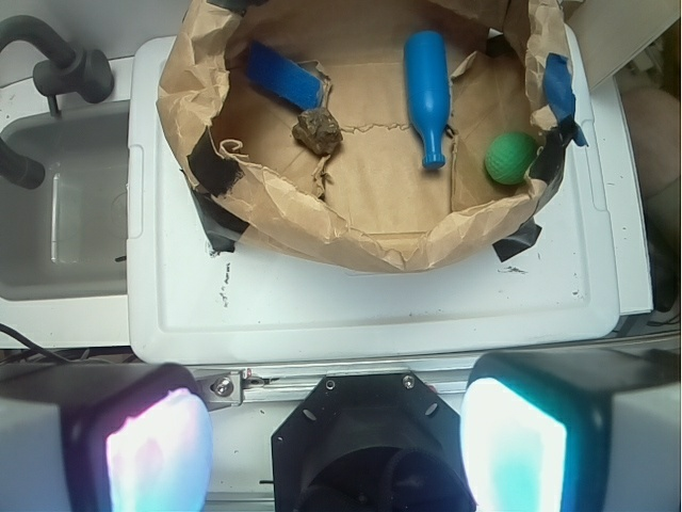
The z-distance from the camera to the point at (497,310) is 28.0 centimeters.
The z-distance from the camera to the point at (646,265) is 28.3 centimeters.
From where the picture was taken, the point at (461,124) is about 28.7 centimeters away.
